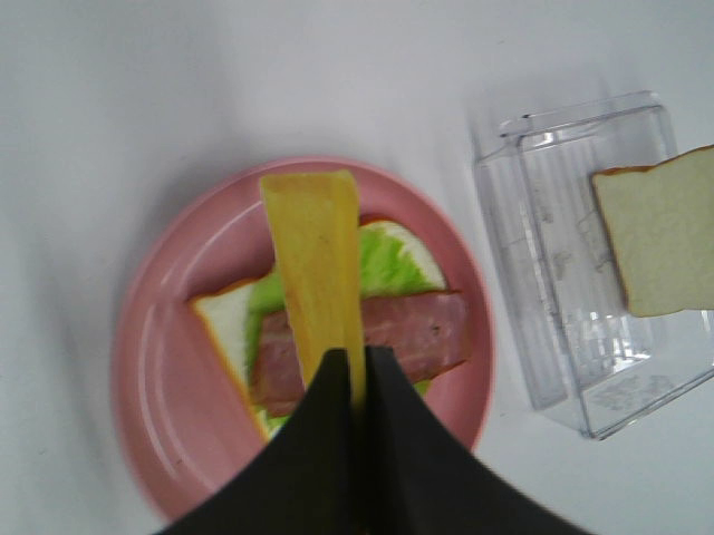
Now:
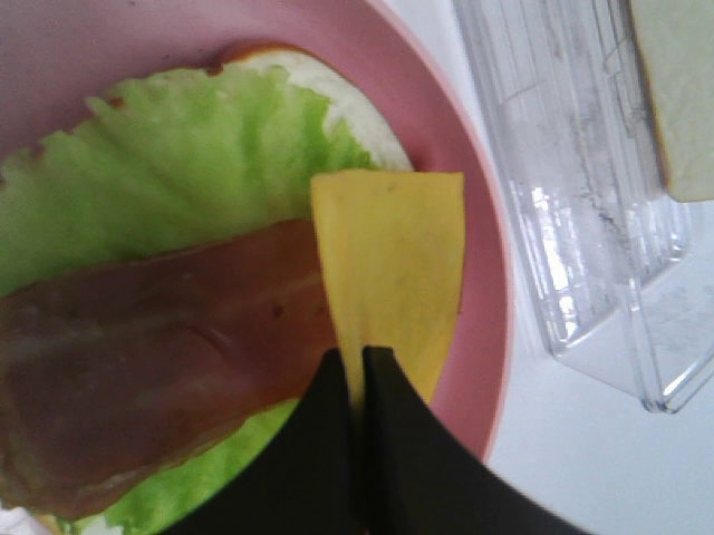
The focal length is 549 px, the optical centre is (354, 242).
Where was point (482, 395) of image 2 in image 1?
[478, 410]
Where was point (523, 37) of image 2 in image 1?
[520, 210]
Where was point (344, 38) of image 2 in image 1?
[412, 214]
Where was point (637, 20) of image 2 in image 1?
[600, 201]
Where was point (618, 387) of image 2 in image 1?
[570, 424]
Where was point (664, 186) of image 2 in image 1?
[625, 306]
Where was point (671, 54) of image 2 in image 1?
[620, 222]
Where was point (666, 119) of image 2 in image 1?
[622, 262]
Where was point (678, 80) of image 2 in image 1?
[626, 239]
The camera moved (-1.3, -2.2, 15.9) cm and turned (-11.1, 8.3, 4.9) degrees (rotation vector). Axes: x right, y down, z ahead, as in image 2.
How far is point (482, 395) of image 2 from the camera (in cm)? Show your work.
In image 1: (478, 410)
Lens distortion: small
With the camera's turn undone = (478, 410) rotated by (11.1, -8.3, -4.9) degrees = (402, 289)
Parallax in y = 289 - 395 = -106 px
Pixels from centre = 289 - 242 = 47 px
Depth = (focal length * move down - pixels from centre * move ahead) / parallax = (549 * (-2.2) - 47 * 15.9) / (-106) = (-1207.8 - 747.3) / (-106) = -1955.1 / (-106) = 18.4 cm
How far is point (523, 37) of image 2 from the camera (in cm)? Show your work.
In image 1: (520, 210)
Lens distortion: small
With the camera's turn undone = (520, 210) rotated by (11.1, -8.3, -4.9) degrees = (432, 93)
Parallax in x = 432 - 523 = -91 px
Pixels from centre = 432 - 354 = 78 px
Depth = (focal length * move right - pixels from centre * move ahead) / parallax = (549 * (-1.3) - 78 * 15.9) / (-91) = (-713.7 - 1240.2) / (-91) = -1953.9 / (-91) = 21.5 cm
